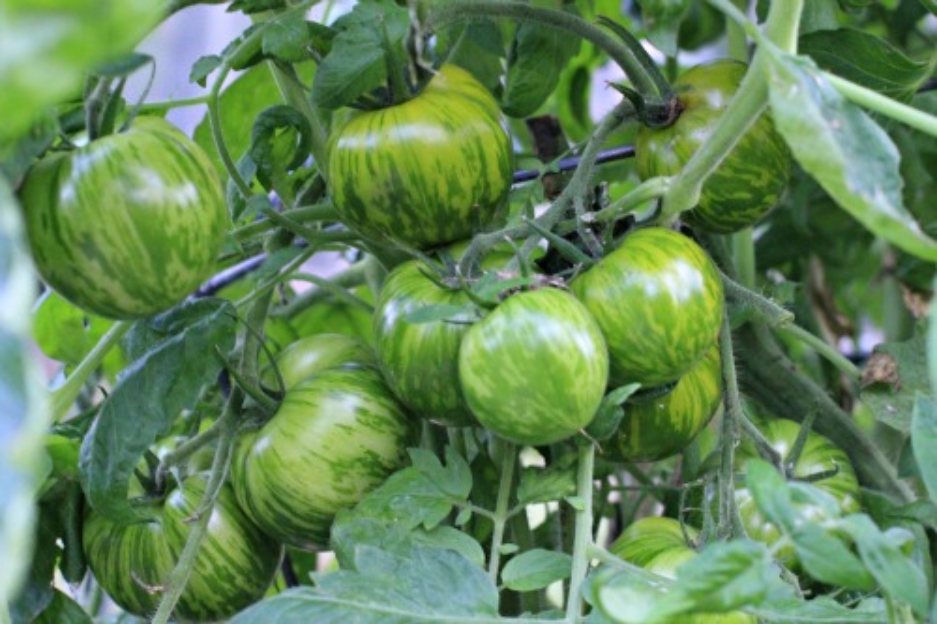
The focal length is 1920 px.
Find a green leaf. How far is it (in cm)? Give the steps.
Position in the image: (386, 593)
Edge pixels: (231, 621), (491, 583)
Span in pixels = sqrt((491 - 231)**2 + (621 - 583)**2) = 263 px
Actual span ~ 8.4 cm
Depth = focal length * actual span / span in pixels = 1920 * 8.4 / 263 = 61.3 cm
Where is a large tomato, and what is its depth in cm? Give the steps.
Position in the image: (126, 220)
Edge pixels: (32, 252), (220, 188)
Span in pixels = sqrt((220 - 32)**2 + (252 - 188)**2) = 199 px
Actual span ~ 6.2 cm
Depth = focal length * actual span / span in pixels = 1920 * 6.2 / 199 = 59.8 cm
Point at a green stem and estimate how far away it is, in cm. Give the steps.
Position in the image: (581, 531)
Edge pixels: (574, 623), (589, 445)
Span in pixels = sqrt((589 - 574)**2 + (623 - 445)**2) = 179 px
Actual span ~ 6.1 cm
Depth = focal length * actual span / span in pixels = 1920 * 6.1 / 179 = 65.4 cm
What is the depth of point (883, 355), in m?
0.79
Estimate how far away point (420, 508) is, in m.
0.67
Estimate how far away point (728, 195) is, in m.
0.70
